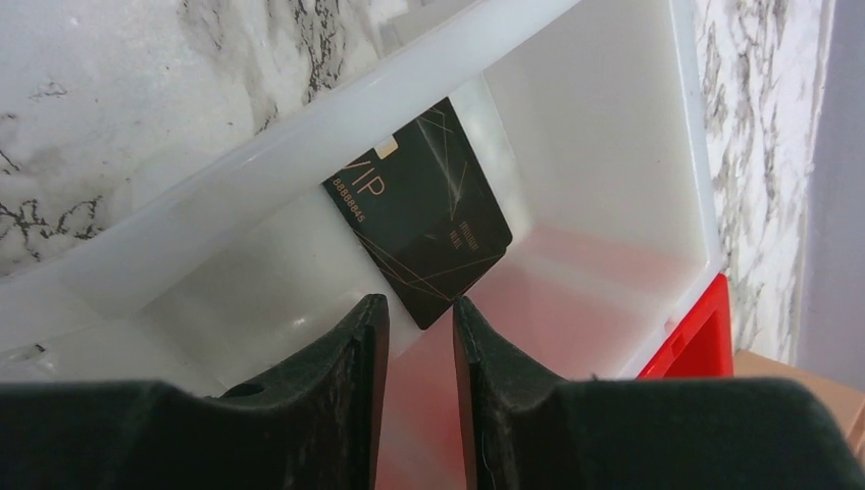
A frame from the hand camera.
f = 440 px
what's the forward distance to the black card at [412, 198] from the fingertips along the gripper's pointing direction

4.0 centimetres.

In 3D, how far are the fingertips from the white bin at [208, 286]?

6.6 centimetres.

